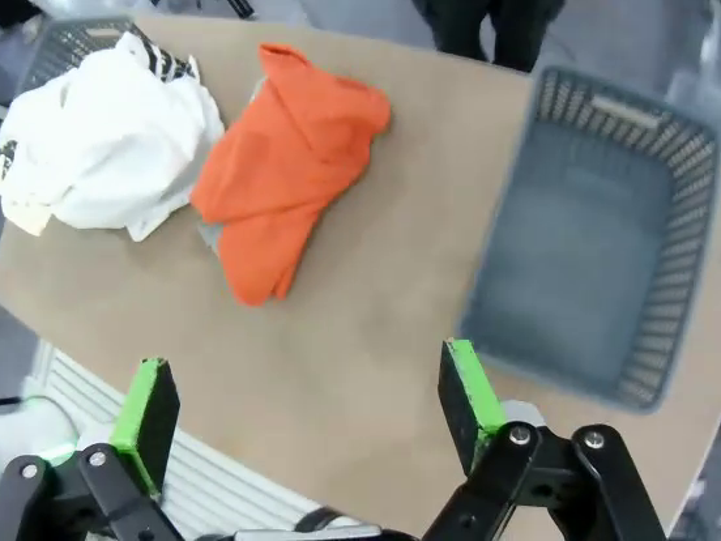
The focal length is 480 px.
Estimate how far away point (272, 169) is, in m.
0.539
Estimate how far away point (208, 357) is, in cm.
61.1
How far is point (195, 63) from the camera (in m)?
0.678
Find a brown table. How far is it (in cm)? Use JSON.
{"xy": [406, 345], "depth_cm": 54.6}
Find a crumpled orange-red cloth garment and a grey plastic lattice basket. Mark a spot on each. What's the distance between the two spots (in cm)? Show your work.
Crumpled orange-red cloth garment: at (288, 161), depth ≈ 53.7 cm
Grey plastic lattice basket: at (589, 241), depth ≈ 50.3 cm
Offset in the image plane ≈ 36.6 cm
Depth offset = 53.7 − 50.3 = 3.4 cm
Distance = √(offset in the image plane² + depth offset²) = √(36.6² + 3.4²) = 36.8 cm
